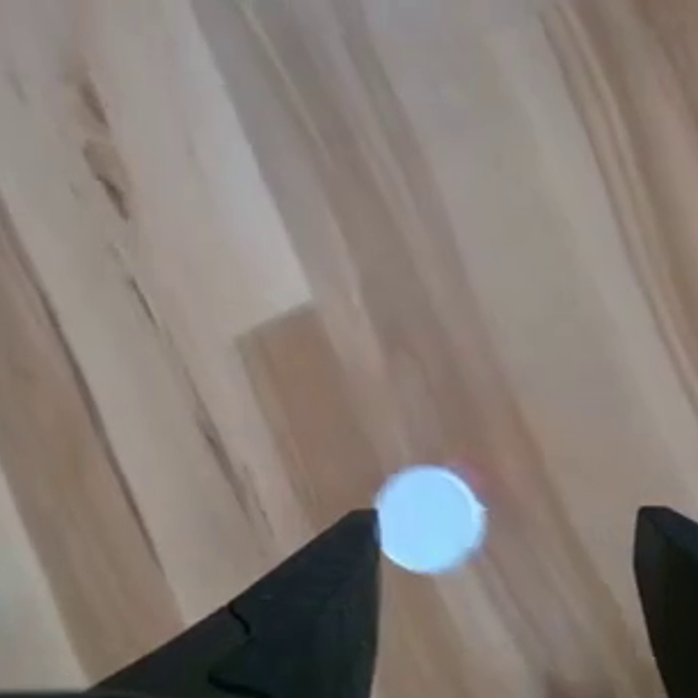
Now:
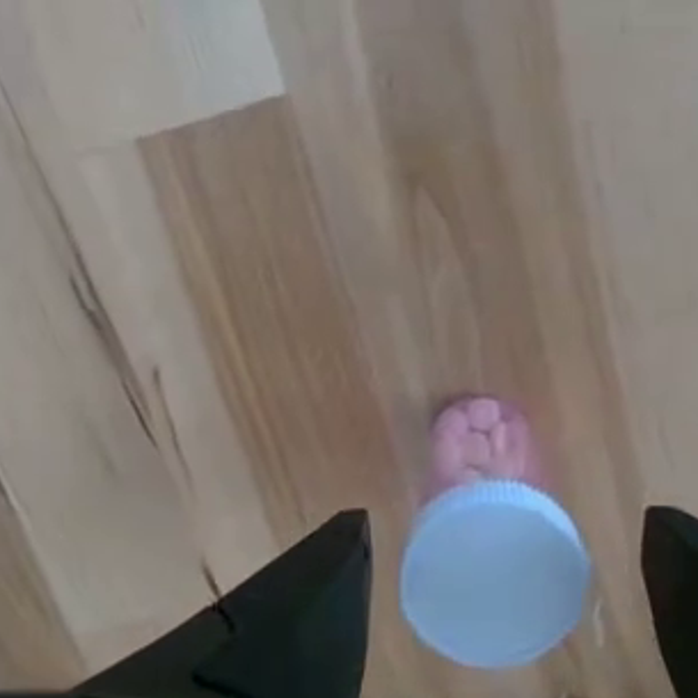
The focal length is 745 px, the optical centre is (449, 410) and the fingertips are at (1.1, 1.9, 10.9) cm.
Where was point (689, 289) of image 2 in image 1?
[566, 372]
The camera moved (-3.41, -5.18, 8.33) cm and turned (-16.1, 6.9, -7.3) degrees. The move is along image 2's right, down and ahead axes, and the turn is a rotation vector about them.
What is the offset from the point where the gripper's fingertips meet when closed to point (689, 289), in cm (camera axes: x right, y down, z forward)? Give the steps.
In image 1: (566, 372)
Lens distortion: small
Without the rotation = (566, 372) rotated by (16.1, -6.9, 7.3) degrees = (497, 166)
Parallax in x = 497 - 689 = -192 px
Pixels from centre = 497 - 449 = 48 px
Depth = (focal length * move right - pixels from centre * move ahead) / parallax = (745 * (-3.41) - 48 * 8.33) / (-192) = (-2540.45 - 399.84) / (-192) = -2940.29 / (-192) = 15.3 cm
Right of the camera = (x - centre x) * depth / focal length = (689 - 449) * 15.3 / 745 = 4.9 cm
Down from the camera = (y - centre y) * depth / focal length = (289 - 410) * 15.3 / 745 = -2.5 cm
Offset = (right, down, depth) - fingertips = (4.9, -2.5, 15.3) - (1.1, 1.9, 10.9) = (3.8, -4.4, 4.4) cm
Between the fingers? no
